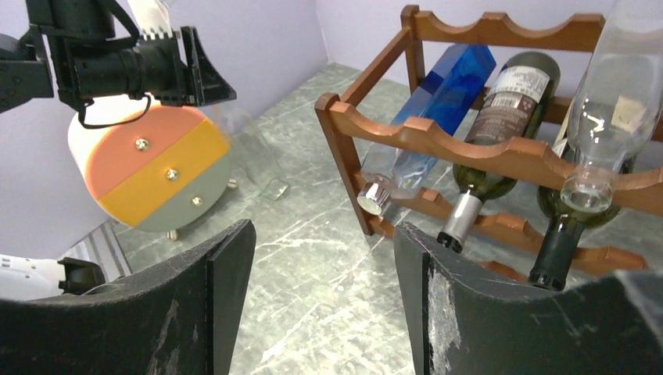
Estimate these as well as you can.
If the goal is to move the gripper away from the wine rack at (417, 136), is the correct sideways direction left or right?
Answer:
left
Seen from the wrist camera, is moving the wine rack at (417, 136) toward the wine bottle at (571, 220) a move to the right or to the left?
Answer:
right
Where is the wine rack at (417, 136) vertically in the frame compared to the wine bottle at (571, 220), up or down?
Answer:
up
